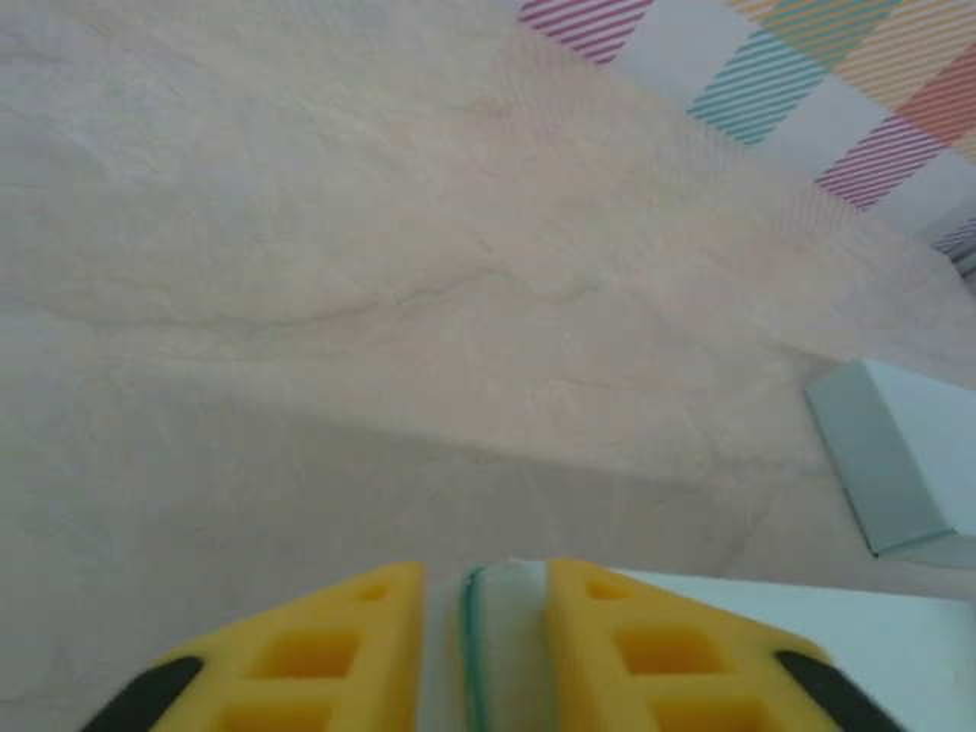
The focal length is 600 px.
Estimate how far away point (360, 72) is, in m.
0.320
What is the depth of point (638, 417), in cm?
28.3
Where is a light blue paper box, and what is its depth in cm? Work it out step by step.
Pixel: (895, 426)
Opposite edges: (891, 366), (891, 555)
Size in pixels = 555 - 366 = 189 px
Real size ≈ 10.7 cm
Distance from the camera = focal length * real size / size in pixels = 600 * 10.7 / 189 = 34.0 cm
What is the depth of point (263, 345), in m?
0.210
